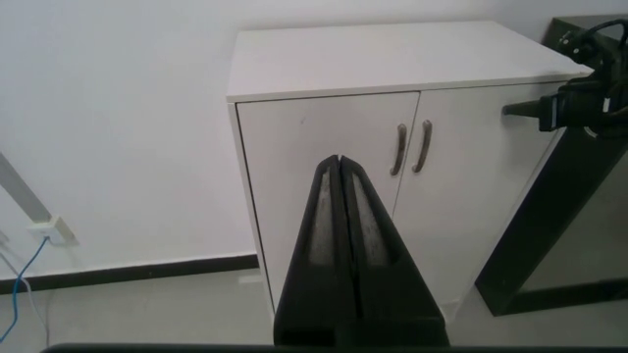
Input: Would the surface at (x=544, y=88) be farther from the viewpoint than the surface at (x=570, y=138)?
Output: Nope
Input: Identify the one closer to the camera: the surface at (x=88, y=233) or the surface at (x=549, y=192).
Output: surface at (x=549, y=192)
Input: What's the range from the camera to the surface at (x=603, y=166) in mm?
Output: 596
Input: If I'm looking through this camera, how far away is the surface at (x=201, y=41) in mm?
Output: 636
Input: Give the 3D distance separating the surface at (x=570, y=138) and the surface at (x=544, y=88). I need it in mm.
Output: 271
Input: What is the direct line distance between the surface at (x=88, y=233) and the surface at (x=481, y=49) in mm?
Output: 1062
